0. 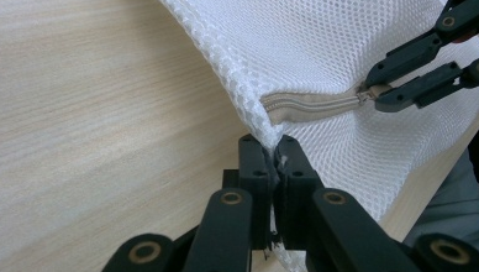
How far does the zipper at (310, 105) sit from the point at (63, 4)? Approx. 13.0 centimeters.
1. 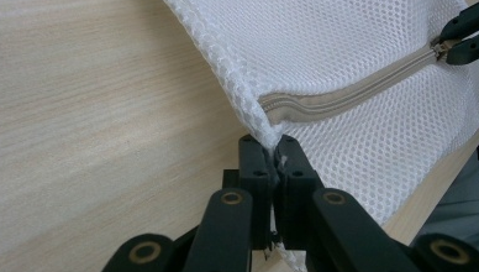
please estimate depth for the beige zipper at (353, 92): Approx. 16.0 centimeters.
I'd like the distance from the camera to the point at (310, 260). Approx. 7.2 centimeters.
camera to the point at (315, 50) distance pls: Approx. 16.7 centimeters.
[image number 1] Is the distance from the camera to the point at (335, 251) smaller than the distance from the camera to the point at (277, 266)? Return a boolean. True
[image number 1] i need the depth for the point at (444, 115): Approx. 17.9 centimeters.
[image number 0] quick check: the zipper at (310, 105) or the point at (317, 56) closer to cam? The zipper at (310, 105).
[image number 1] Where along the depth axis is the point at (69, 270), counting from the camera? Approx. 9.2 centimeters.
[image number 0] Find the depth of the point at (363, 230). Approx. 5.7 centimeters.
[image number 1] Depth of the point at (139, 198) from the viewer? Approx. 10.9 centimeters.
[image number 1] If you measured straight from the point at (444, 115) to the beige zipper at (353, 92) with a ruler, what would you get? Approx. 7.5 centimeters.
